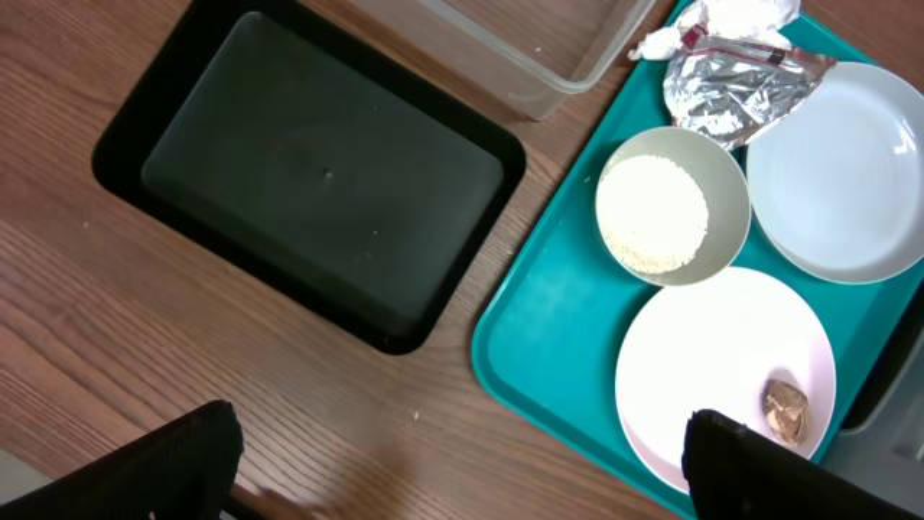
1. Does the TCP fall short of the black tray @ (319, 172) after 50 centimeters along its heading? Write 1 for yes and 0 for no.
0
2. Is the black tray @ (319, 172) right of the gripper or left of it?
left
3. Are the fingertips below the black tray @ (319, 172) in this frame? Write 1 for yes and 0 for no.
1
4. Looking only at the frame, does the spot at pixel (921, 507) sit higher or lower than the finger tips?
lower
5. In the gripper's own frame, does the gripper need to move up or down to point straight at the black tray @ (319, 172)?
down
